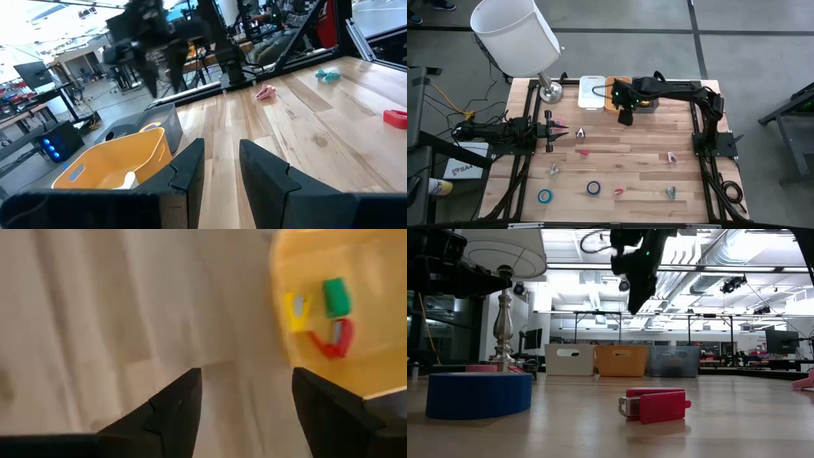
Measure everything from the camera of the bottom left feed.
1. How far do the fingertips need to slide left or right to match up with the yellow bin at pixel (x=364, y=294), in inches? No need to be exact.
Right 5 in.
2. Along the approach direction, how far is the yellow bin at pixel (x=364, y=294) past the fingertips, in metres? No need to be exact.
0.17 m.
